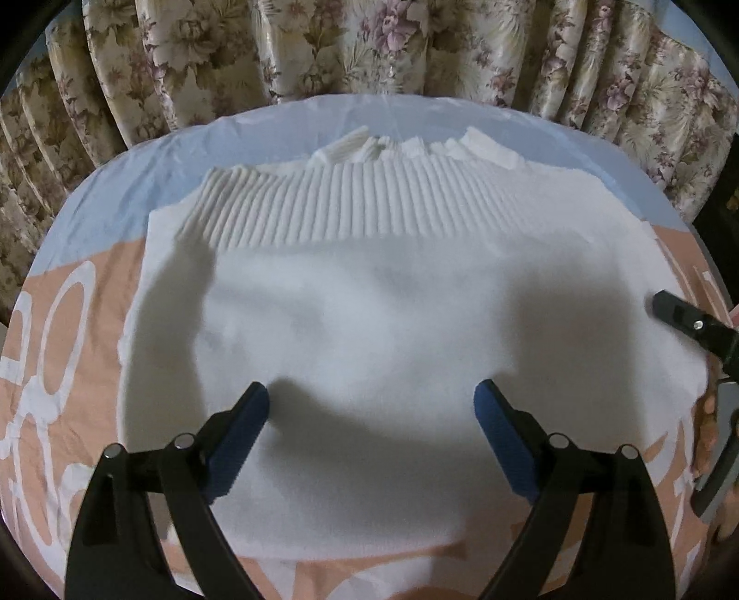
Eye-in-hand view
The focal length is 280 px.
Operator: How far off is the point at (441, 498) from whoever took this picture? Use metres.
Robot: About 0.091 m from the camera.
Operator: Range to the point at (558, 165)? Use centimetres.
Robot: Depth: 24.6 cm.
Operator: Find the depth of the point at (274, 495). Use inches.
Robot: That's 3.6 in.
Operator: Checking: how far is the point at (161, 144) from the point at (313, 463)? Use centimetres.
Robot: About 41.2 cm, straight-line.
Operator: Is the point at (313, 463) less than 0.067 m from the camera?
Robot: No
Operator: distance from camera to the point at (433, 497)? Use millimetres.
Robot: The camera is 92 mm from the point at (433, 497).
